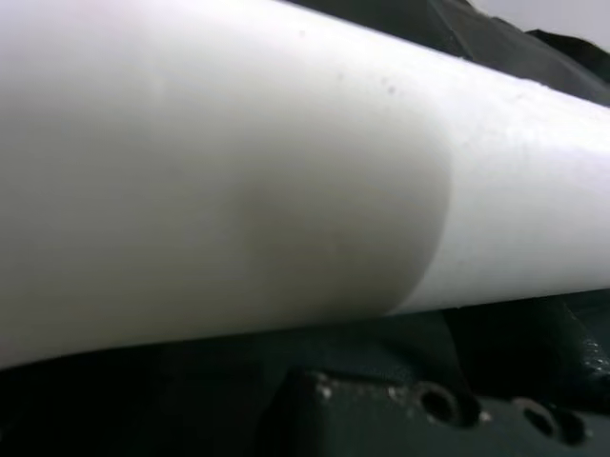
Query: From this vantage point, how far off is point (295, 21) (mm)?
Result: About 52 millimeters.
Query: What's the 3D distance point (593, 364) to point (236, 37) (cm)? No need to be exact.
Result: About 7 centimeters.
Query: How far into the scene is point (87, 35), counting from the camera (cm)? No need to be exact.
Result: About 4 centimeters.
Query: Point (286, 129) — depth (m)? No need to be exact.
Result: About 0.05 meters.
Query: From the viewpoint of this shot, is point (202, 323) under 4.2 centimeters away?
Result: No.
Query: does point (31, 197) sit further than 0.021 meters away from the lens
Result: Yes.
